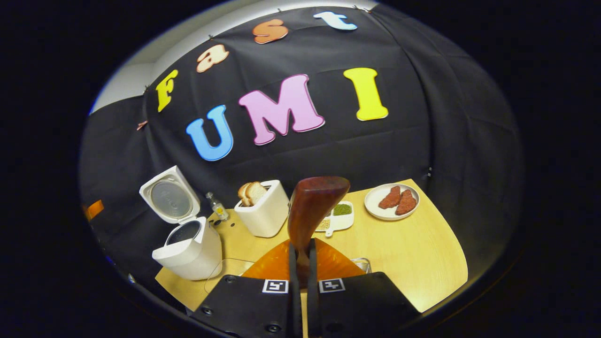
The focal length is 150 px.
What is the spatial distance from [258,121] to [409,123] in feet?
2.484

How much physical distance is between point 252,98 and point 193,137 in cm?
46.9

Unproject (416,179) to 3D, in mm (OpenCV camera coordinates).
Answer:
(671, 49, 689)

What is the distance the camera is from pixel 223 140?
2.430ft

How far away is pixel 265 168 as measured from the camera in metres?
0.779

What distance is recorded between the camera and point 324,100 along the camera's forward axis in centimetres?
59.5

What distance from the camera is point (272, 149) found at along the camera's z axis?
2.392ft

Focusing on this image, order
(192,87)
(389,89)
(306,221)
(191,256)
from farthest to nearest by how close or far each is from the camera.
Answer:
(192,87), (389,89), (191,256), (306,221)

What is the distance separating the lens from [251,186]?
0.525 metres

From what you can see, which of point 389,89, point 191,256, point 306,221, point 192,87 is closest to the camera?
point 306,221

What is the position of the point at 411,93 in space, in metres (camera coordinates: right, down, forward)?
(0.563, -0.457, 0.505)

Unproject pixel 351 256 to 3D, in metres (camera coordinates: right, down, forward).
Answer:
(0.134, 0.256, 0.327)

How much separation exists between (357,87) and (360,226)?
0.649m

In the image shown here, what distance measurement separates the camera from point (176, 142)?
722 millimetres

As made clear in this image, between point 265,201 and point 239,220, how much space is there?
1.013 feet

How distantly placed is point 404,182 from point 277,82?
0.764m

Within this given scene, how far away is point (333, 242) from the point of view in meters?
0.402

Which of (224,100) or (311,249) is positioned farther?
(224,100)

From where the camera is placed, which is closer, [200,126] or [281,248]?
[281,248]

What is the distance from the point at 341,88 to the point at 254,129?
1.549ft

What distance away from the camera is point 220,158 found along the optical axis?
78.9 centimetres

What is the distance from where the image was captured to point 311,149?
2.303ft

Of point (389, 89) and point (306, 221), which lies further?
point (389, 89)
